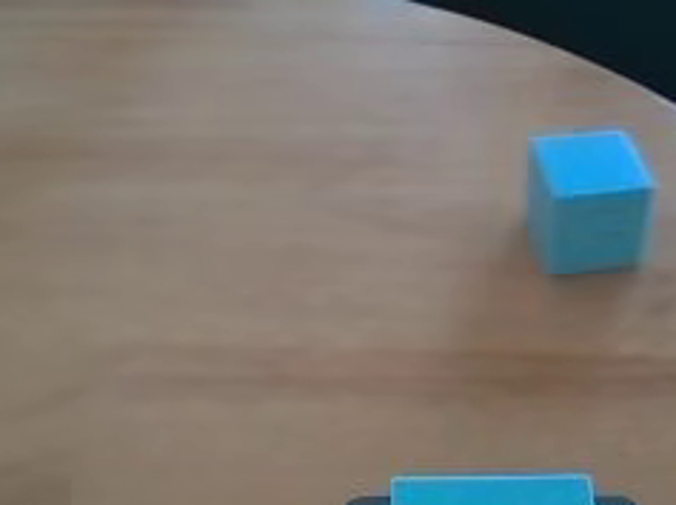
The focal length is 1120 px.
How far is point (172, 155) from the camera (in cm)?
38.7
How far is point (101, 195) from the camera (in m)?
0.37
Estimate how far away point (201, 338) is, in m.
0.32
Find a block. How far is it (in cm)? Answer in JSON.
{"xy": [586, 184], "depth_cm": 32.2}
